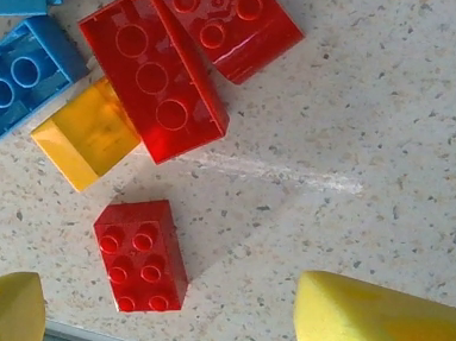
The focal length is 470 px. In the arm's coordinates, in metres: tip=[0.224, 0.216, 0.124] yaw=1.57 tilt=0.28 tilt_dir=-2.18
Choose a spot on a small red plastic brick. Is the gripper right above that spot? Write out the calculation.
Small red plastic brick: pixel (139, 256)
Where the gripper would land: (222, 143)
Offset right in the picture ≈ -0.036 m
Offset up in the picture ≈ -0.058 m
Picture right, in the arm's axes = (cos(yaw), sin(yaw)) = (cos(1.57), sin(1.57)) = (0.001, 1.000)
Picture up, in the arm's axes = (-sin(yaw), cos(yaw)) = (-1.000, 0.001)
Move = offset right · picture right + offset up · picture up = -0.036 · (0.001, 1.000) + (-0.058) · (-1.000, 0.001) = (0.058, -0.036) m
Target = tip + move = (0.224, 0.216) + (0.058, -0.036) = (0.282, 0.180) m
Length of the move = √(0.058² + (-0.036)²) = 0.068 m
Lined up (within 0.02 m)? 0.068 ≥ 0.02, so no
